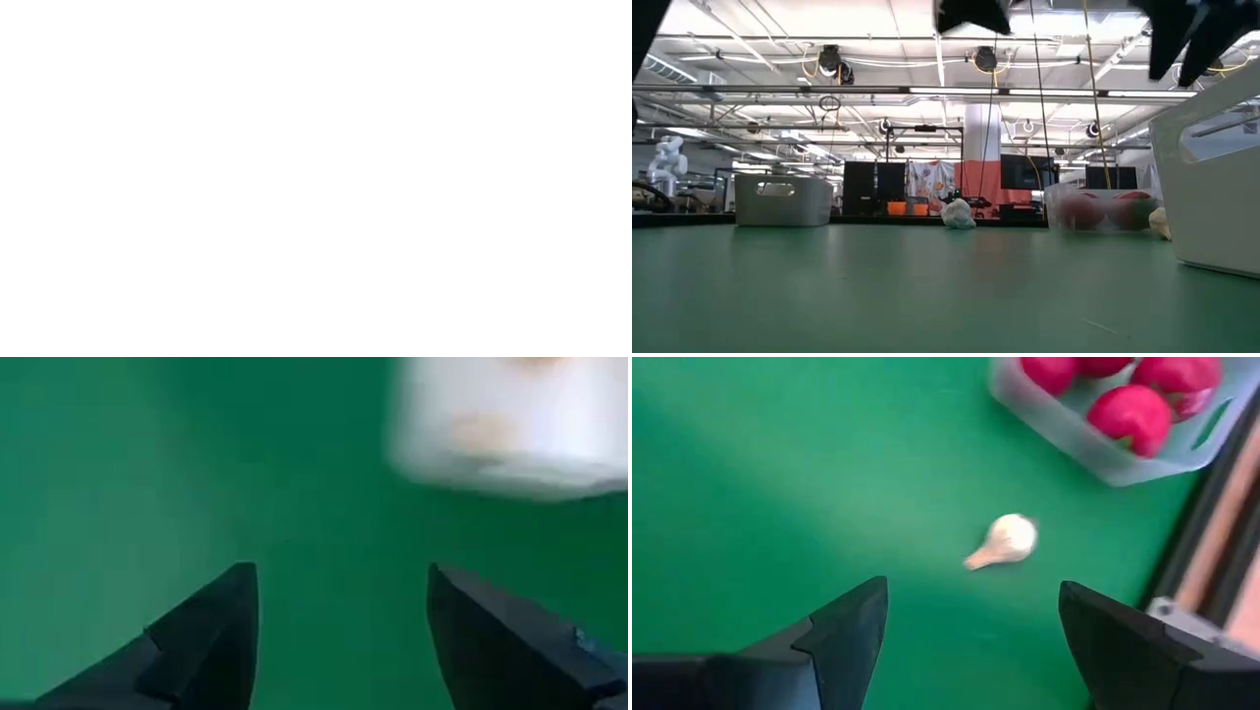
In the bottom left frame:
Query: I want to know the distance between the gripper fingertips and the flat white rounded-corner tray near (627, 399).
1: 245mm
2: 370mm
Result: 1: 245mm
